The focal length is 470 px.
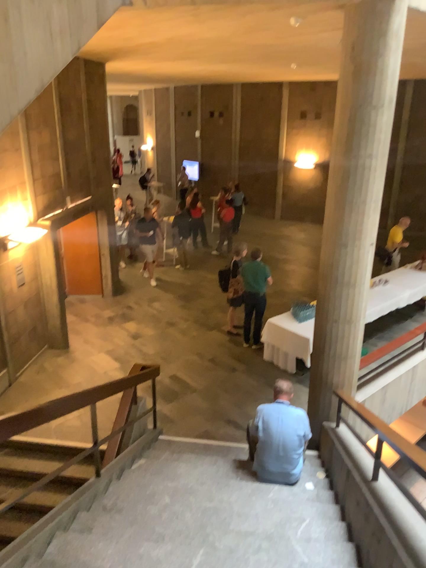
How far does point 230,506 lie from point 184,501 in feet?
1.26

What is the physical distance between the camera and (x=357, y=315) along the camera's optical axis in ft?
16.1

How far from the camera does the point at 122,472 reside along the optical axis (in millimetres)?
4430

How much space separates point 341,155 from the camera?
14.6ft

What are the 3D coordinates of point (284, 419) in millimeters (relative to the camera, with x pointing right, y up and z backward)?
(666, -1312, -4367)

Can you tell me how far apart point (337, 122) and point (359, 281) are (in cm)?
159

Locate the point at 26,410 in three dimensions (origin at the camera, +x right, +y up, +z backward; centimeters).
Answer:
(-114, -81, -289)

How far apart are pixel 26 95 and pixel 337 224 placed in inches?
120

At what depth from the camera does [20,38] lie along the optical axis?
9.16 ft

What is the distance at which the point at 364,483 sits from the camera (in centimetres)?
306

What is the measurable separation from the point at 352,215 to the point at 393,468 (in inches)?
104

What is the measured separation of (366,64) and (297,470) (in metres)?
3.78

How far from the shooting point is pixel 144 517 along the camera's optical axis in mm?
3512

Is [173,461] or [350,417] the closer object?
[350,417]

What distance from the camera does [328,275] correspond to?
16.1ft

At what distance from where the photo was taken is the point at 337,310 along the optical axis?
195 inches

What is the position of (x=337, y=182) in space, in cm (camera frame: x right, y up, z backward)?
(121, 93, -457)

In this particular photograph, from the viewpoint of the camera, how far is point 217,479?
177 inches

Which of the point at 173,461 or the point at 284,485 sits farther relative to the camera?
the point at 173,461

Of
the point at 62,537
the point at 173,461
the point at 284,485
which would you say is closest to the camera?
the point at 62,537

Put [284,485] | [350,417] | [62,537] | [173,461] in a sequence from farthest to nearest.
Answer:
1. [173,461]
2. [284,485]
3. [350,417]
4. [62,537]

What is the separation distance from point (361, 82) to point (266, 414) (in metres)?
3.18
